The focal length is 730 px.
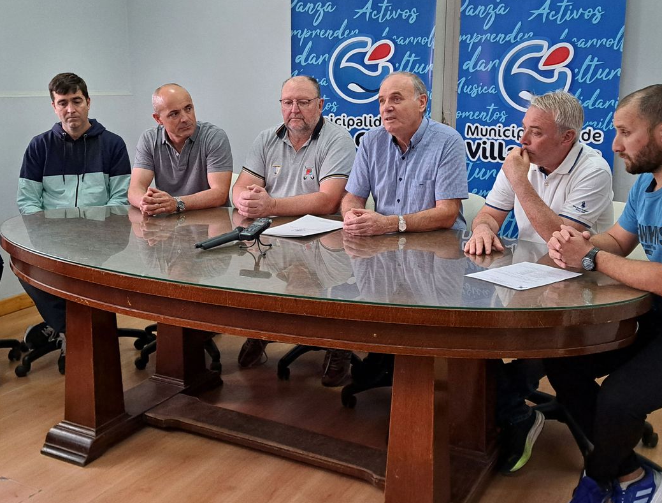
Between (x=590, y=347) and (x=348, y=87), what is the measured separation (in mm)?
2663

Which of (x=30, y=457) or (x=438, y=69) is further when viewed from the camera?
(x=438, y=69)

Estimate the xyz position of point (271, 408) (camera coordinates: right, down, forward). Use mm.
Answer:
(-249, 653, 3062)

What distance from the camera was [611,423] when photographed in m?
2.06

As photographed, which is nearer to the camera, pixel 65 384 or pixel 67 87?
pixel 65 384

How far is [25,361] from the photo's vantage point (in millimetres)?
3429

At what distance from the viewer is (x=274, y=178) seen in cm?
341

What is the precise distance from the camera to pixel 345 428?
114 inches

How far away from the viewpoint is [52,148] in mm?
3593

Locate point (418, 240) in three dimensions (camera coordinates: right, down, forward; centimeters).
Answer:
(30, -4, 253)

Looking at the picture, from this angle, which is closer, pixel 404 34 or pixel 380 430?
pixel 380 430

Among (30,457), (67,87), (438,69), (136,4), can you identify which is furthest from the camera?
(136,4)

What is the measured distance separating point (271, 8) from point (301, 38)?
0.50m

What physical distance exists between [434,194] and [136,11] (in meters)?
3.10

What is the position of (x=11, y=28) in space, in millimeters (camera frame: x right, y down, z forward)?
(-1854, -1293, 4181)

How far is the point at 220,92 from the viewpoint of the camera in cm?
483

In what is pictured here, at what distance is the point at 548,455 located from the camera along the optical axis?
273 cm

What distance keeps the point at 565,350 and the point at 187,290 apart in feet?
3.22

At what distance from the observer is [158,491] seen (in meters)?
2.43

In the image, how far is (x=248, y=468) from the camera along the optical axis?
8.50 feet

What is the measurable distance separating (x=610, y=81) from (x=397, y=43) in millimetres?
1138

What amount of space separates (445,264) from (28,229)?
1.55m

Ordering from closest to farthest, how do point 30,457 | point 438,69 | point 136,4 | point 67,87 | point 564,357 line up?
point 564,357, point 30,457, point 67,87, point 438,69, point 136,4
